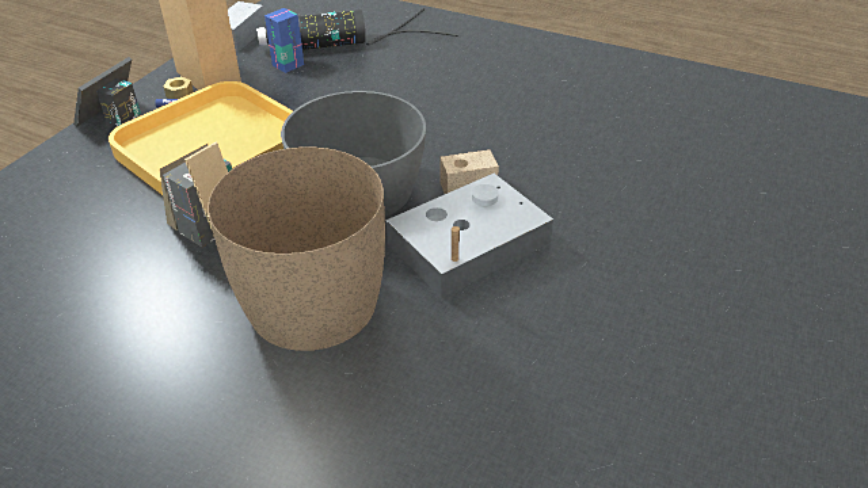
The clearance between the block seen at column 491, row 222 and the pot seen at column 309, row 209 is 0.044 m.
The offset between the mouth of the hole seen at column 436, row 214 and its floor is 0.012 m.
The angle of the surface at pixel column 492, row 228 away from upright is 90 deg.
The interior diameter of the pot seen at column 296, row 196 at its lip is 0.179 m.
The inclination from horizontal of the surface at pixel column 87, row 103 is 62 deg.
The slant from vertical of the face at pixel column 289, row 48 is 1 deg.
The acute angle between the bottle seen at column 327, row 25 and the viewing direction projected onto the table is 78 deg.
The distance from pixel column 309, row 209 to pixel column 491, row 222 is 0.222 m.
